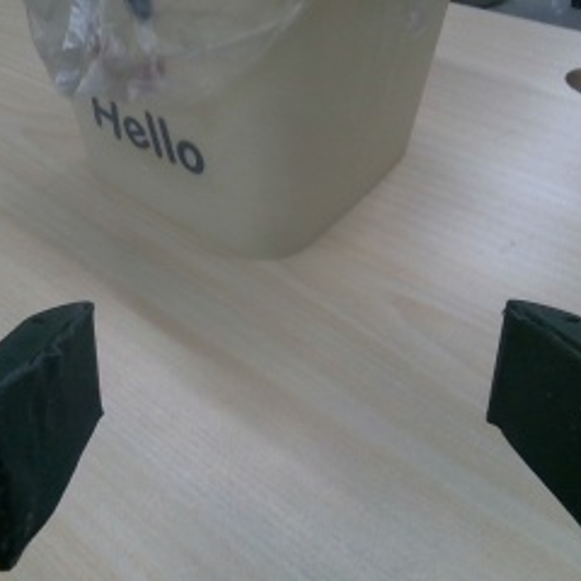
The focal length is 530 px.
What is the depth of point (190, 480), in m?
0.175
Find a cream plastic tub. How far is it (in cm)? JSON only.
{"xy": [252, 156], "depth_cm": 20.1}
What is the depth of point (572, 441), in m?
0.078
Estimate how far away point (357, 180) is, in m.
0.256
